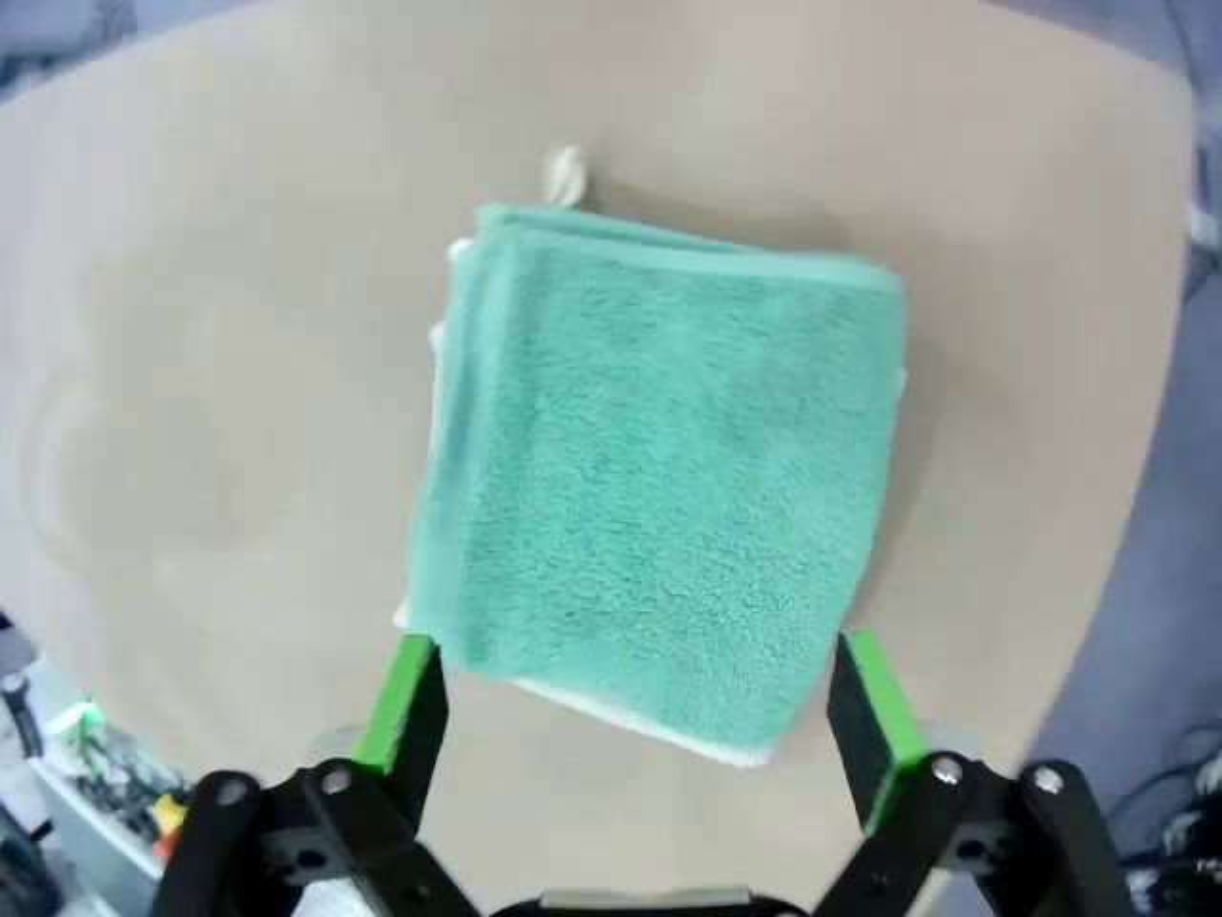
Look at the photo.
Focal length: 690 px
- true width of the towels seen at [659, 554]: 17.4 cm
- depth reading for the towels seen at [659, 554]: 25.7 cm
